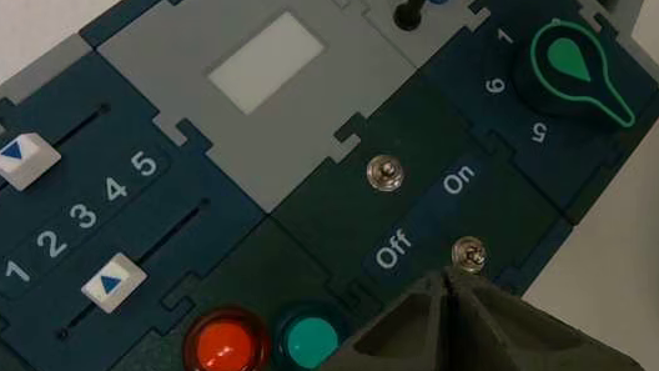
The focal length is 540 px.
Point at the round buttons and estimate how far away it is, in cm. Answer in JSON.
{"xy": [224, 347], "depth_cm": 20.8}
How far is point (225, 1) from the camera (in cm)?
24.3
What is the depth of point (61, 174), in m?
0.211
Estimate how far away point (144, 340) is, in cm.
20.9
